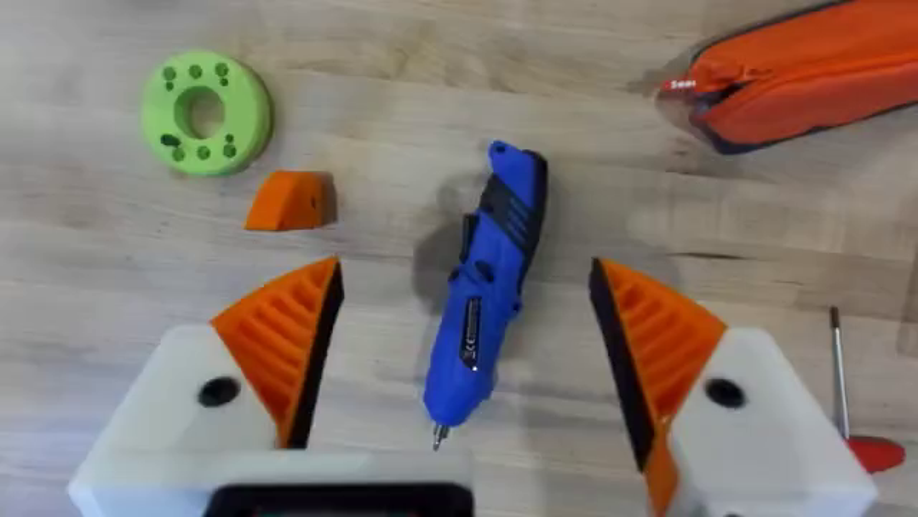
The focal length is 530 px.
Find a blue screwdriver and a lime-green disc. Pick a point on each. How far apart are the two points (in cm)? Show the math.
Blue screwdriver: pixel (485, 293), depth ≈ 35.7 cm
Lime-green disc: pixel (205, 111), depth ≈ 38.9 cm
Gap across the image ≈ 24.5 cm
Depth gap = 38.9 - 35.7 = 3.2 cm
Straight-line distance = √(gap across the image² + depth gap²) = √(24.5² + 3.2²) = 24.7 cm
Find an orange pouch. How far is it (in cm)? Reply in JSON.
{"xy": [803, 79], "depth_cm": 29.6}
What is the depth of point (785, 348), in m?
0.396
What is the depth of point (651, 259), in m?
0.392
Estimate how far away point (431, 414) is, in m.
0.373
